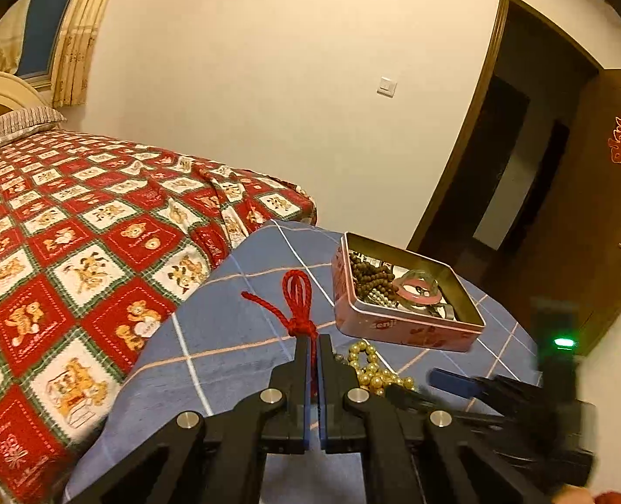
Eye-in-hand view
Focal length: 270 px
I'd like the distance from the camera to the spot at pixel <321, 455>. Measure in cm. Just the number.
15.8
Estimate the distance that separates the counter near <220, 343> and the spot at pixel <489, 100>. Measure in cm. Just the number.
337.0
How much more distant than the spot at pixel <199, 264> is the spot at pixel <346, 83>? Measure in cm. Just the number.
91.1
